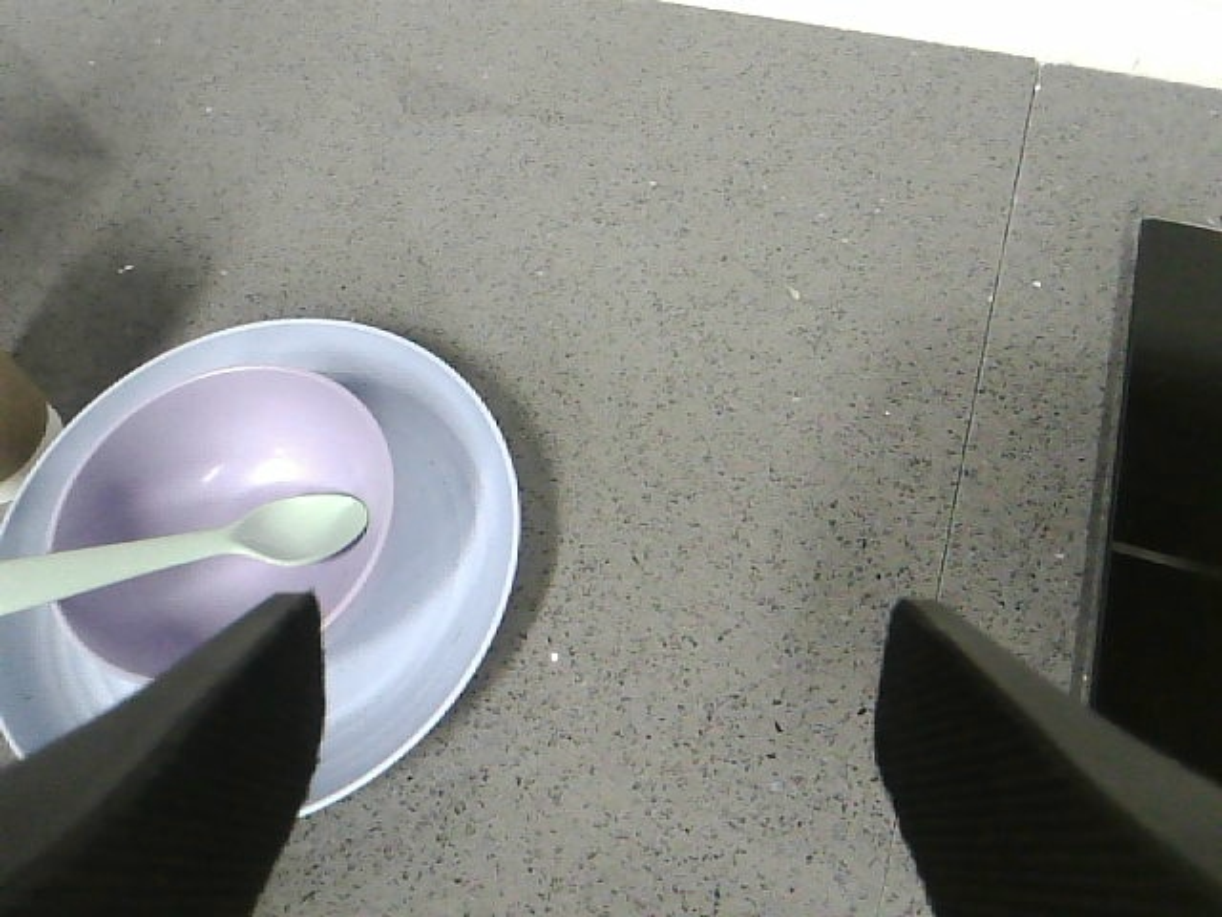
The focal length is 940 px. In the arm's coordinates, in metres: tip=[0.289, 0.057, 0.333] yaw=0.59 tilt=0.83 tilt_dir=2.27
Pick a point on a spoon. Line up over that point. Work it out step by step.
Spoon: pixel (294, 530)
Spot straight below the gripper: (668, 815)
Offset right in the image ≈ -0.158 m
Offset up in the image ≈ 0.112 m
Image right, in the arm's axes = (cos(yaw), sin(yaw)) = (cos(0.59), sin(0.59)) = (0.831, 0.556)
Image up, in the arm's axes = (-sin(yaw), cos(yaw)) = (-0.556, 0.831)
Move = offset right · image right + offset up · image up = -0.158 · (0.831, 0.556) + 0.112 · (-0.556, 0.831) = (-0.194, 0.005) m
Goal = tip + move = (0.289, 0.057) + (-0.194, 0.005) = (0.095, 0.062) m
Distance to move = √((-0.194)² + 0.005²) = 0.194 m
Lined up already (within 0.02 m)? 0.194 ≥ 0.02, so no
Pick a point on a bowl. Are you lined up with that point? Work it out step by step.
Bowl: pixel (231, 440)
Spot straight below the gripper: (668, 815)
Offset right in the image ≈ -0.196 m
Offset up in the image ≈ 0.157 m
Image right, in the arm's axes = (cos(yaw), sin(yaw)) = (cos(0.59), sin(0.59)) = (0.831, 0.556)
Image up, in the arm's axes = (-sin(yaw), cos(yaw)) = (-0.556, 0.831)
Move = offset right · image right + offset up · image up = -0.196 · (0.831, 0.556) + 0.157 · (-0.556, 0.831) = (-0.250, 0.021) m
Goal = tip + move = (0.289, 0.057) + (-0.250, 0.021) = (0.039, 0.078) m
Distance to move = √((-0.250)² + 0.021²) = 0.251 m
Lined up (within 0.02 m)? 0.251 ≥ 0.02, so no
